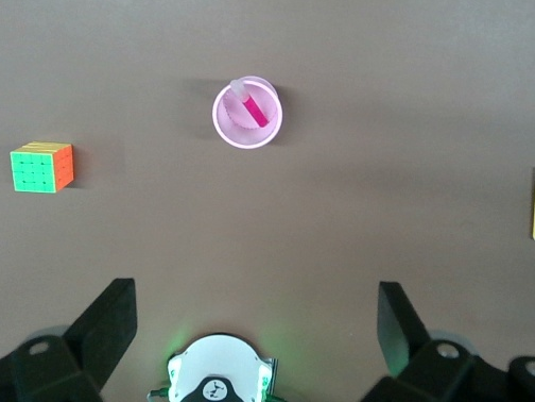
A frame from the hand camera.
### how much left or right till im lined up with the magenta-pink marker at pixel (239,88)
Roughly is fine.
2 in left.

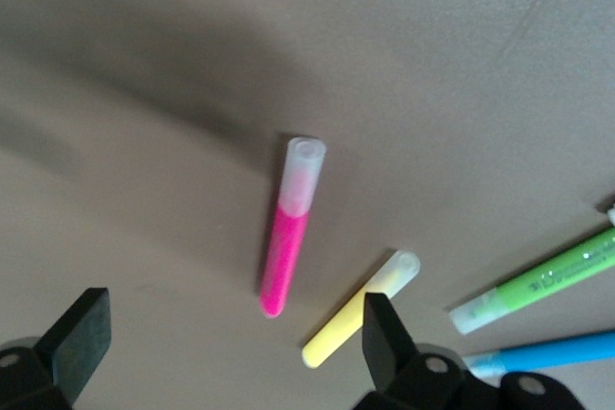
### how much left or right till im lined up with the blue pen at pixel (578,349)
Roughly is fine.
9 in right.

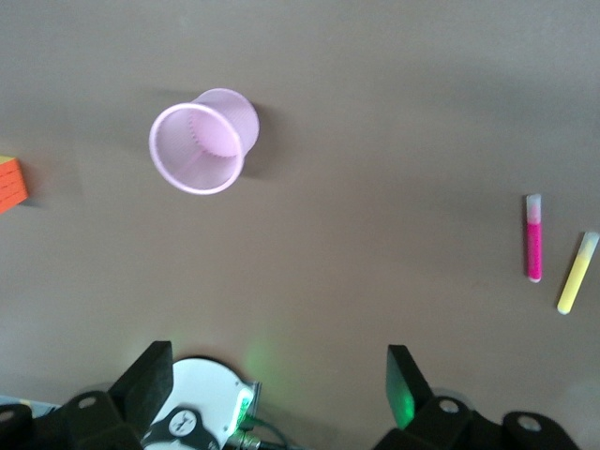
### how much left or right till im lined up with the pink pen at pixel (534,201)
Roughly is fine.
11 in right.

